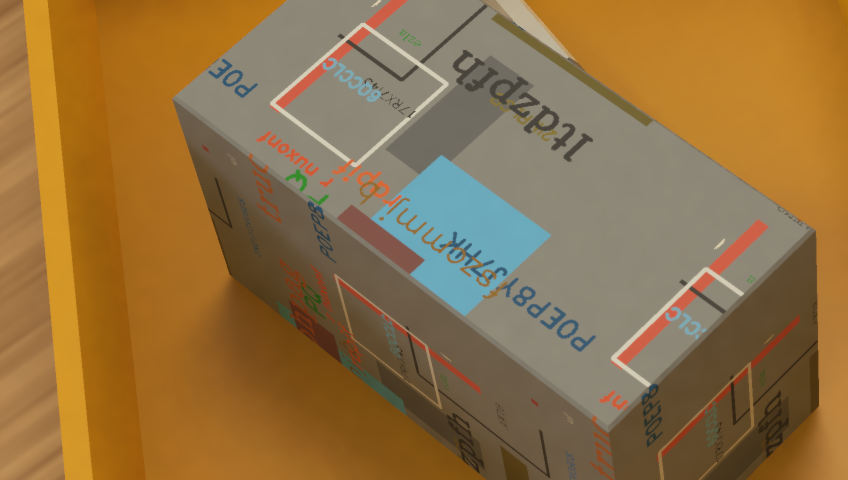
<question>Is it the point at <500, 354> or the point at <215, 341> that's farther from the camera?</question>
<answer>the point at <215, 341></answer>
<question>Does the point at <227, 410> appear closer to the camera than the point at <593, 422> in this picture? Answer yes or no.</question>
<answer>no</answer>
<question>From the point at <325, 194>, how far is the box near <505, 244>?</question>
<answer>42 mm</answer>
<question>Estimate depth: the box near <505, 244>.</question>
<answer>600 mm</answer>
